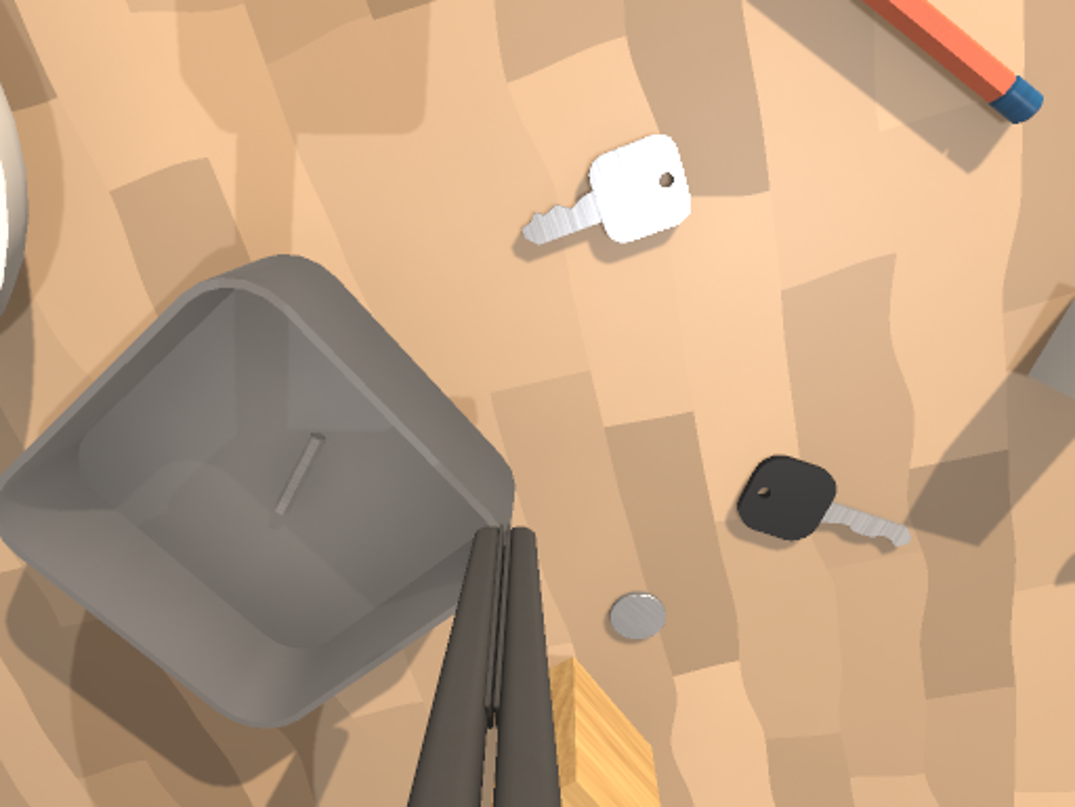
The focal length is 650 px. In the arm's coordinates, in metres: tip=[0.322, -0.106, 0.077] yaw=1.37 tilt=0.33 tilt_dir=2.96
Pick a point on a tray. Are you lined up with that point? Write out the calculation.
Tray: pixel (217, 476)
Spot straight below the gripper: (522, 420)
Gap right in the image ≈ -0.099 m
Gap up in the image ≈ -0.019 m
Image right, in the arm's axes = (cos(yaw), sin(yaw)) = (cos(1.37), sin(1.37)) = (0.199, 0.980)
Image up, in the arm's axes = (-sin(yaw), cos(yaw)) = (-0.980, 0.199)
Move = gap right × image right + gap up × image up = -0.099 × (0.199, 0.980) + (-0.019) × (-0.980, 0.199) = (-0.001, -0.101) m
New position = tip + move = (0.322, -0.106) + (-0.001, -0.101) = (0.321, -0.207) m
Length of the move = √((-0.001)² + (-0.101)²) = 0.101 m
Lined up (within 0.02 m)? 0.101 ≥ 0.02, so no
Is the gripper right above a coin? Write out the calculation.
Coin: pixel (637, 614)
Spot straight below the gripper: (522, 420)
Gap right in the image ≈ 0.039 m
Gap up in the image ≈ -0.072 m
Image right, in the arm's axes = (cos(yaw), sin(yaw)) = (cos(1.37), sin(1.37)) = (0.199, 0.980)
Image up, in the arm's axes = (-sin(yaw), cos(yaw)) = (-0.980, 0.199)
Move = gap right × image right + gap up × image up = 0.039 × (0.199, 0.980) + (-0.072) × (-0.980, 0.199) = (0.078, 0.024) m
New position = tip + move = (0.322, -0.106) + (0.078, 0.024) = (0.400, -0.082) m
Length of the move = √(0.078² + 0.024²) = 0.082 m
Lined up (within 0.02 m)? 0.082 ≥ 0.02, so no
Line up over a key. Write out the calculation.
Key: pixel (624, 196)
Spot straight below the gripper: (522, 420)
Gap right in the image ≈ 0.028 m
Gap up in the image ≈ 0.067 m
Image right, in the arm's axes = (cos(yaw), sin(yaw)) = (cos(1.37), sin(1.37)) = (0.199, 0.980)
Image up, in the arm's axes = (-sin(yaw), cos(yaw)) = (-0.980, 0.199)
Move = gap right × image right + gap up × image up = 0.028 × (0.199, 0.980) + 0.067 × (-0.980, 0.199) = (-0.060, 0.041) m
New position = tip + move = (0.322, -0.106) + (-0.060, 0.041) = (0.262, -0.065) m
Length of the move = √((-0.060)² + 0.041²) = 0.073 m
Already lined up (within 0.02 m)? 0.073 ≥ 0.02, so no
